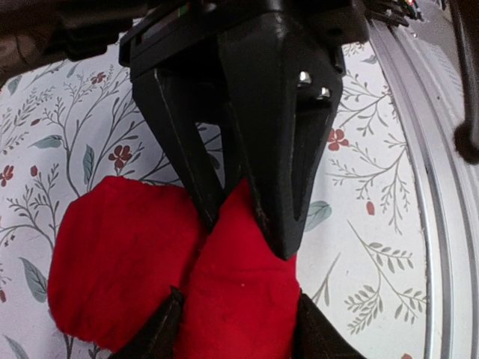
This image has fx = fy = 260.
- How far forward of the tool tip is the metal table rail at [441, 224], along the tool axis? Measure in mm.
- 37 mm
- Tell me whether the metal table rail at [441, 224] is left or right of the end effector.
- Right
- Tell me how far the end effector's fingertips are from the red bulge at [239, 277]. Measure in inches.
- 1 in
